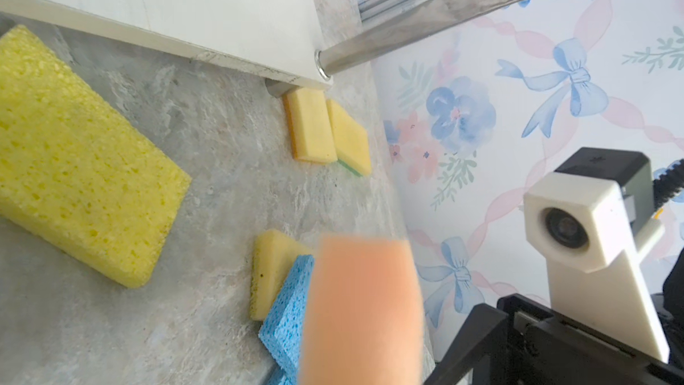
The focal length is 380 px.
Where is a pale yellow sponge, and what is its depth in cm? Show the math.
Location: (13, 132)
Opposite edges: (6, 217), (83, 81)
Span in pixels = √((83 - 6)² + (217 - 81)²) = 156 px
Physical span ≈ 7.7 cm
Distance = focal length × physical span / span in pixels = 380 × 7.7 / 156 = 18.8 cm
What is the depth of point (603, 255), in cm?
14.7
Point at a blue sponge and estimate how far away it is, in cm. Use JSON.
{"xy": [283, 327], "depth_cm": 29.0}
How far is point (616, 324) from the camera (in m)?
0.172
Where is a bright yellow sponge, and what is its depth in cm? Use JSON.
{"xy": [275, 249], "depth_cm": 32.7}
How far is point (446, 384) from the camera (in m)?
0.176
